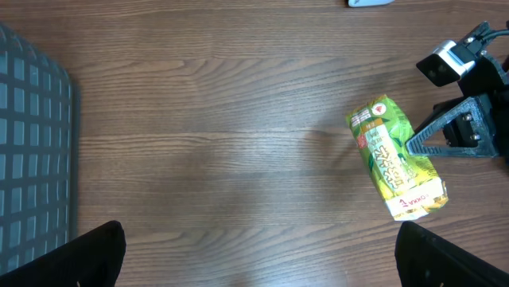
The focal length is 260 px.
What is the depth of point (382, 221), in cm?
44.0
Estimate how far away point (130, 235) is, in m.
0.420
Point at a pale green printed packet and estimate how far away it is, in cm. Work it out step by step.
Position in the image: (409, 183)
Opposite edges: (365, 105), (426, 214)
Size in the image = √((426 - 365)² + (214 - 105)²) = 125 px
Actual size ≈ 12.9 cm
Depth = focal length · actual size / size in the image = 260 · 12.9 / 125 = 26.8 cm
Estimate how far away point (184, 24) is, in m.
0.439
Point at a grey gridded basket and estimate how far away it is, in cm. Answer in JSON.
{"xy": [40, 96], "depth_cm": 32.8}
